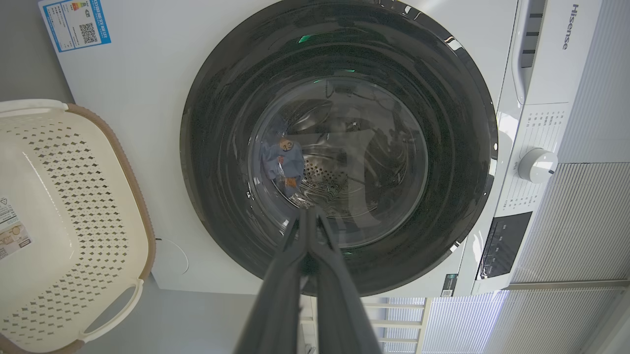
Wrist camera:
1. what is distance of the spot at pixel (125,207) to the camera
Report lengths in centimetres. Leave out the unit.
38.1
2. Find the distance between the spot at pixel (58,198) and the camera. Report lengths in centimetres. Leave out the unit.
36.5
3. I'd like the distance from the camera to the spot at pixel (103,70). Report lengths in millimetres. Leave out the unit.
350
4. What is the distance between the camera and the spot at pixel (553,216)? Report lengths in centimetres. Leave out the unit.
105.2
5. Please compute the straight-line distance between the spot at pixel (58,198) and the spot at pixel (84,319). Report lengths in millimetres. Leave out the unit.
193
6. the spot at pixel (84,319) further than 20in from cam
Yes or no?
No
